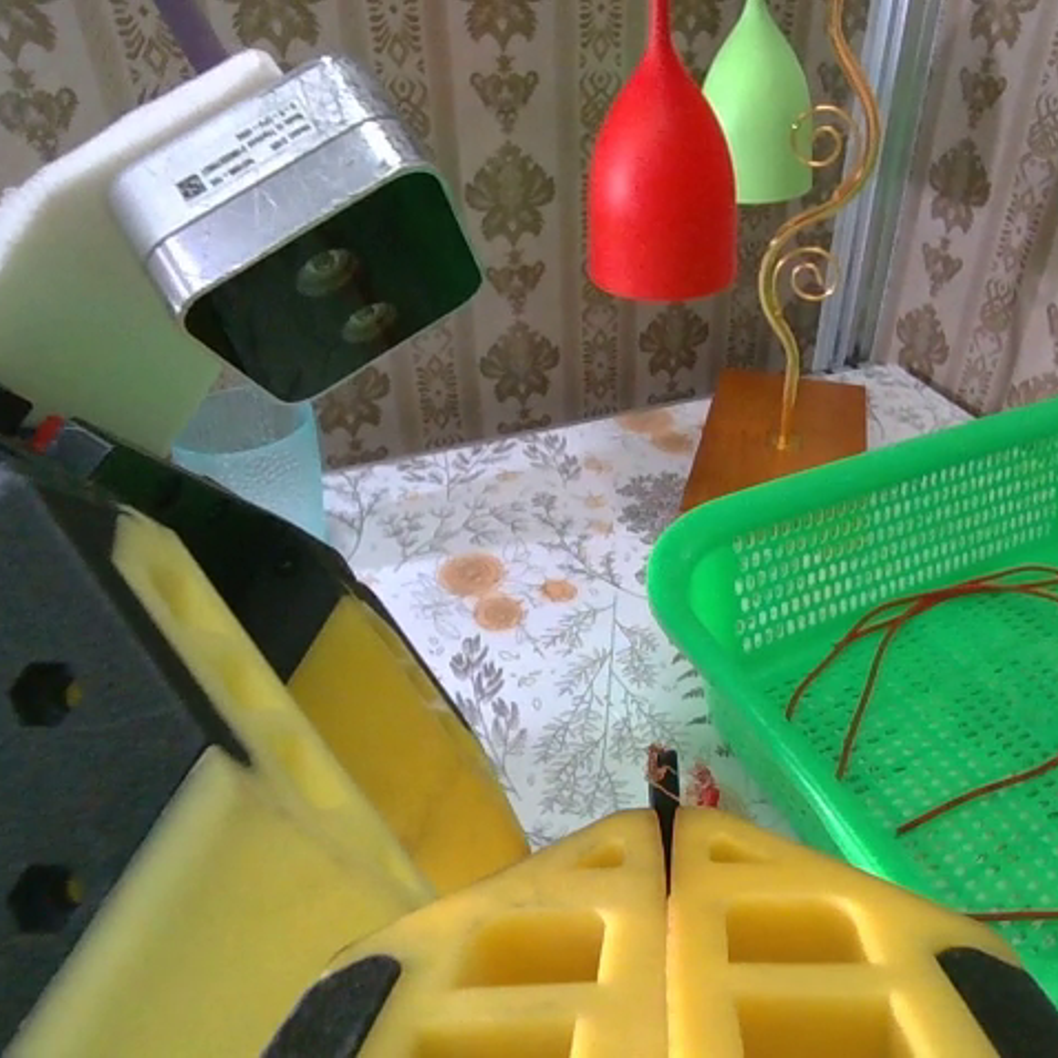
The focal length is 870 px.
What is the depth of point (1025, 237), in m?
0.644
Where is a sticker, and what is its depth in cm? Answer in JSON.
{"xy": [242, 149], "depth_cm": 11.8}
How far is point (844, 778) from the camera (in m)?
0.409
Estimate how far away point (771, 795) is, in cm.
39.0
